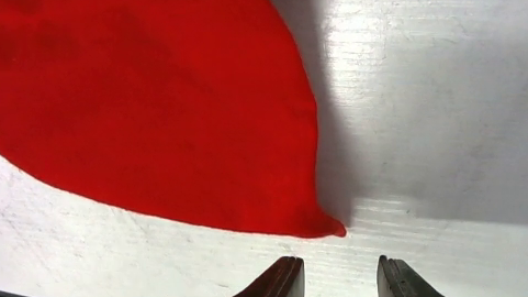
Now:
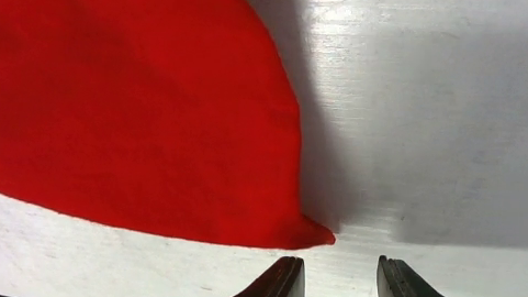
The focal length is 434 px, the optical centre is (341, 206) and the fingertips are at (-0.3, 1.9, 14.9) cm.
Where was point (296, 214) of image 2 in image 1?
[310, 205]
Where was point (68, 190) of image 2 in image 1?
[108, 180]
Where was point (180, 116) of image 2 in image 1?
[211, 114]
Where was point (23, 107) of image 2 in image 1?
[73, 106]
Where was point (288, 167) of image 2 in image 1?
[304, 161]
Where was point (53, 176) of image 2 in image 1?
[94, 169]
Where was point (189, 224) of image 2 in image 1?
[213, 215]
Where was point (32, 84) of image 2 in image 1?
[83, 86]
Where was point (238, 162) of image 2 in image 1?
[260, 156]
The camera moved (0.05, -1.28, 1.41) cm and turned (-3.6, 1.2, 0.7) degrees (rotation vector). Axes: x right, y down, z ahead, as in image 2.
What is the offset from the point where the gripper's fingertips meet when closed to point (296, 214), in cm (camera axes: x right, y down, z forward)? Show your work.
In image 1: (310, 205)
Lens distortion: small
Corrected for the turn = (310, 205) rotated by (3.6, -1.2, -0.7) degrees = (301, 178)
Parallax in y = 178 - 214 = -36 px
Pixels from centre = 178 - 206 = -28 px
Depth = (focal length · move down - pixels from centre · move ahead) / parallax = (434 · (-1.28) - (-28) · 1.41) / (-36) = (-555.52 - (-39.48)) / (-36) = -516.04 / (-36) = 14.3 cm
Right of the camera = (x - centre x) · depth / focal length = (296 - 341) · 14.3 / 434 = -1.5 cm
Down from the camera = (y - centre y) · depth / focal length = (214 - 206) · 14.3 / 434 = 0.3 cm
From the fingertips = (right, down, depth) - fingertips = (-1.5, 0.3, 14.3) - (-0.3, 1.9, 14.9) = (-1.2, -1.6, -0.6) cm
Between the fingers? maybe
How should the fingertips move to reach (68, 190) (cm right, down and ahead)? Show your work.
In image 1: (108, 180)
Lens distortion: small
Corrected for the turn = (108, 180) rotated by (3.6, -1.2, -0.7) degrees = (94, 155)
Parallax in y = 155 - 190 = -35 px
Pixels from centre = 155 - 206 = -51 px
Depth = (focal length · move down - pixels from centre · move ahead) / parallax = (434 · (-1.28) - (-51) · 1.41) / (-35) = (-555.52 - (-71.91)) / (-35) = -483.61 / (-35) = 13.8 cm
Right of the camera = (x - centre x) · depth / focal length = (68 - 341) · 13.8 / 434 = -8.7 cm
Down from the camera = (y - centre y) · depth / focal length = (190 - 206) · 13.8 / 434 = -0.5 cm
From the fingertips = (right, down, depth) - fingertips = (-8.7, -0.5, 13.8) - (-0.3, 1.9, 14.9) = (-8.4, -2.4, -1.1) cm
Between the fingers? no
